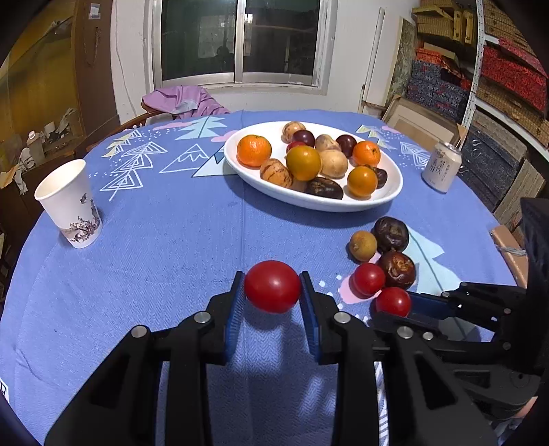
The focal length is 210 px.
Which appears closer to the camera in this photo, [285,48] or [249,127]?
[249,127]

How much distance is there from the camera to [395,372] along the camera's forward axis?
5.1 cm

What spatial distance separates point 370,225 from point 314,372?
0.555 feet

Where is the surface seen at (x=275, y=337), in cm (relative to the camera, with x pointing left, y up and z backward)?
(-0.3, -7.9, -13.6)

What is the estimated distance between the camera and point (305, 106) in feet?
4.095

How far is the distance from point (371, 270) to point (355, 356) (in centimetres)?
11.2

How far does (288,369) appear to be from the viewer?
0.119 m

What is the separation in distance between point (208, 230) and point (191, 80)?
53.77 inches

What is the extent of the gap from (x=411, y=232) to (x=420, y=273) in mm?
64

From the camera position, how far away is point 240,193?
9.81 inches

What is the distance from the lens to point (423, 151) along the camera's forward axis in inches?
16.52

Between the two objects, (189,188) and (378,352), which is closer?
(378,352)

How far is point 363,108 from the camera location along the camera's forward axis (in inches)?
50.51

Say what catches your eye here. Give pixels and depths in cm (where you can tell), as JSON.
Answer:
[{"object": "paper cup", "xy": [70, 202]}, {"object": "red tomato", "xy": [273, 290], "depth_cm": 10.4}, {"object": "purple cloth", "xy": [185, 100], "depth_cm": 81.8}, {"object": "drink can", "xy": [441, 166], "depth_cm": 27.8}]

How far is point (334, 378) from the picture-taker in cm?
11.3

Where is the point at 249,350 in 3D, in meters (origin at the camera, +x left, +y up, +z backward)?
(0.015, -0.085, -0.127)

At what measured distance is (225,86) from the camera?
108.1 cm

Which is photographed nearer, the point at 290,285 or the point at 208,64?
the point at 290,285
